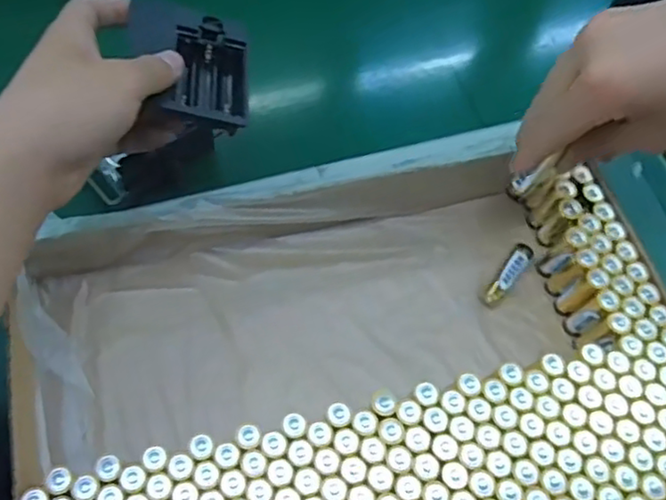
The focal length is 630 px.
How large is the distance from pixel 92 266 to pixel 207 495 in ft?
0.548

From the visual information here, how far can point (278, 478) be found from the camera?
0.323m

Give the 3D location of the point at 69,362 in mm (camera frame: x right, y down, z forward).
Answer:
(-163, 69, 374)

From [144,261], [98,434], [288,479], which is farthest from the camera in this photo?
[144,261]

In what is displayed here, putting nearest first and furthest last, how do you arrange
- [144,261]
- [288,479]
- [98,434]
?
[288,479], [98,434], [144,261]

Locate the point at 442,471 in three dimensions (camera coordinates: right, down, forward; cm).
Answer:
(5.5, 11.3, 33.5)

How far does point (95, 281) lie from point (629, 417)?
1.061 ft

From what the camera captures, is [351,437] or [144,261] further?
[144,261]

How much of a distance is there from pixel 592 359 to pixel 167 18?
32.4 cm

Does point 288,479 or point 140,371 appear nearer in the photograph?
point 288,479

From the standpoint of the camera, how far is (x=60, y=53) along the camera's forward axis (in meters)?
0.304

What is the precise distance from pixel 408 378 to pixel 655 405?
0.133m

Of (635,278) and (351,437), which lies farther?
(635,278)

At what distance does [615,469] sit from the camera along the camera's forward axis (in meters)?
0.345

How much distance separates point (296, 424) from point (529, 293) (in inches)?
7.53

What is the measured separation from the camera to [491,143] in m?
0.470

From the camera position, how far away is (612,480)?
343mm

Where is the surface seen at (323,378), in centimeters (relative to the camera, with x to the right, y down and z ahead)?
(-0.7, 7.9, 39.1)

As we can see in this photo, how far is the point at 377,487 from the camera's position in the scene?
0.328 m

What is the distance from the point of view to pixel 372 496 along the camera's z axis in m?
0.326

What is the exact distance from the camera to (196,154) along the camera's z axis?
45.7 cm

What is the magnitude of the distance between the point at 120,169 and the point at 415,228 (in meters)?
0.208

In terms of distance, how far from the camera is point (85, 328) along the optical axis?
1.268ft
